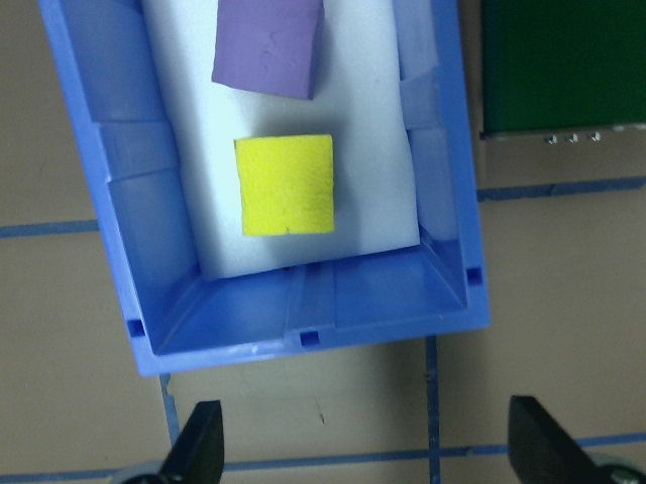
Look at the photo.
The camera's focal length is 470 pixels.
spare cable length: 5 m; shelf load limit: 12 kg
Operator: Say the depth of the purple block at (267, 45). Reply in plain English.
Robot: 11.8 inches.
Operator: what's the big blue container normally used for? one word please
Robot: storage
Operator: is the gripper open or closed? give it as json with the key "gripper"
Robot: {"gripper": "open"}
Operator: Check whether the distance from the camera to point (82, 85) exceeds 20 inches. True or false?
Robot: False
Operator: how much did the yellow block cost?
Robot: i can't tell its price from a photo.
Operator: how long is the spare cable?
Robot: 5 m
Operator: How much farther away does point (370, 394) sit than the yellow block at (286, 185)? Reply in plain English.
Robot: Close to 5.3 inches.
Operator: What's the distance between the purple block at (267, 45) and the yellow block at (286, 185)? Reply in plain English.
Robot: Roughly 3.5 inches.
